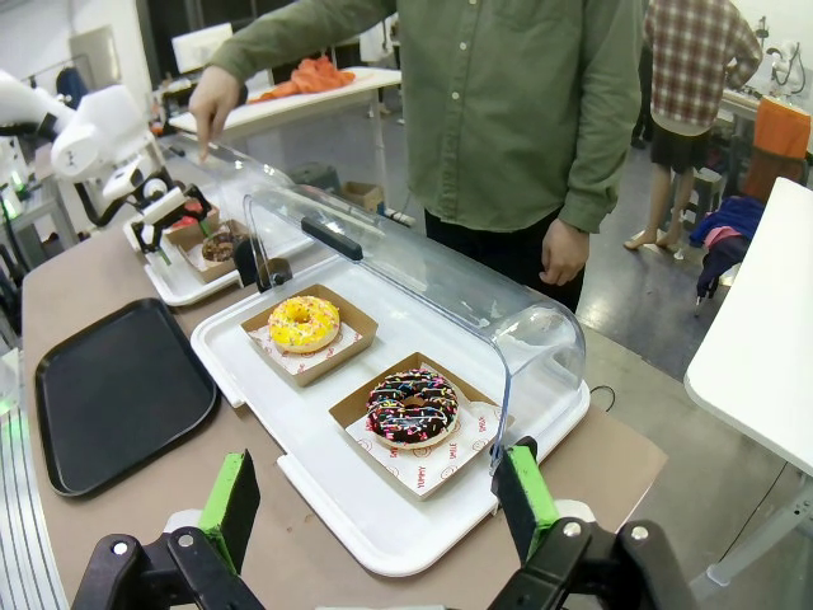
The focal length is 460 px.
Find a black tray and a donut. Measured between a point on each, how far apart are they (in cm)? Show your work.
Black tray: pixel (125, 388), depth ~ 55.4 cm
Donut: pixel (413, 406), depth ~ 45.6 cm
Offset across the image ~ 40.1 cm
Depth offset = 55.4 - 45.6 = 9.8 cm
Distance = sqrt(offset across the image**2 + depth offset**2) = sqrt(40.1**2 + 9.8**2) = 41.3 cm
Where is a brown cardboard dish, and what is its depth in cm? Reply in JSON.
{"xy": [360, 323], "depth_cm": 59.4}
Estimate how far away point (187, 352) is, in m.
0.60
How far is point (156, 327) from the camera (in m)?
0.66
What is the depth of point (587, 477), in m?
0.42
